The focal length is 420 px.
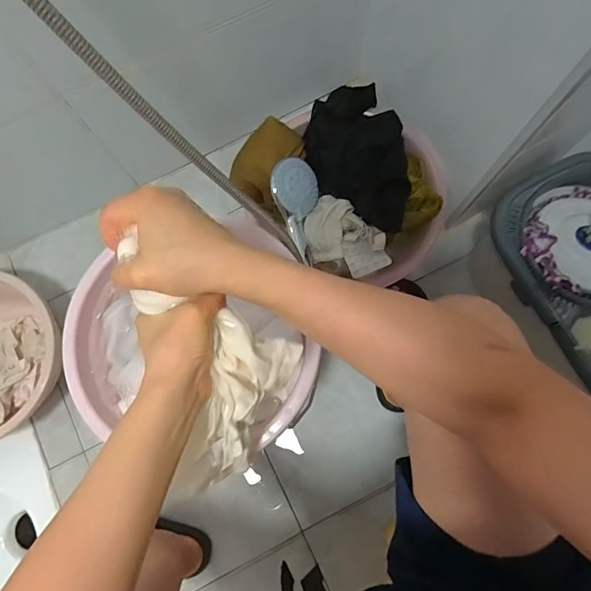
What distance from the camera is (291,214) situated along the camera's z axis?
706 mm

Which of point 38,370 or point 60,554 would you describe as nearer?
point 60,554

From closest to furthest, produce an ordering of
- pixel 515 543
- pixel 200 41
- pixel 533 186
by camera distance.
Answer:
pixel 515 543 → pixel 533 186 → pixel 200 41

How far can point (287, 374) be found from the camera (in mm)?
365

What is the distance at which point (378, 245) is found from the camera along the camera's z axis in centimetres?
70.8

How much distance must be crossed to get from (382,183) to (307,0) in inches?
12.54

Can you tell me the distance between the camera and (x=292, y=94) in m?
0.80

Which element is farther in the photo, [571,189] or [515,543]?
[571,189]

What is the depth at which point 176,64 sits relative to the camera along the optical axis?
73.4 cm

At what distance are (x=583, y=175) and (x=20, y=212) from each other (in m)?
1.21

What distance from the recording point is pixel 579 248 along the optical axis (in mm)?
625

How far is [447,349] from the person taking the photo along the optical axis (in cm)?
26.4

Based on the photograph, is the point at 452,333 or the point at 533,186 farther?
the point at 533,186

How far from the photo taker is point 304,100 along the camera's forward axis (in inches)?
31.51

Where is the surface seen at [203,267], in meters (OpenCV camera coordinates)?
(-0.062, -0.019, 0.282)

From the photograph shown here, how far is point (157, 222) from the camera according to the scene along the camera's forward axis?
0.938 ft

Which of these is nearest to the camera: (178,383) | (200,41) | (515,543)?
(178,383)

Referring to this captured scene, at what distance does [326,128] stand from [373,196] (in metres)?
0.14

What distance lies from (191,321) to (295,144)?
20.80 inches

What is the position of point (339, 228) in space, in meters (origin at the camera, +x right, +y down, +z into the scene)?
(0.074, -0.112, 0.699)

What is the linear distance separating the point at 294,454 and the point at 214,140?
62.0 centimetres

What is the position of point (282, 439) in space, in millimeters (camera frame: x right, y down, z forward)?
(-25, 265, 770)

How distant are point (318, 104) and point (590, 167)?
18.22 inches
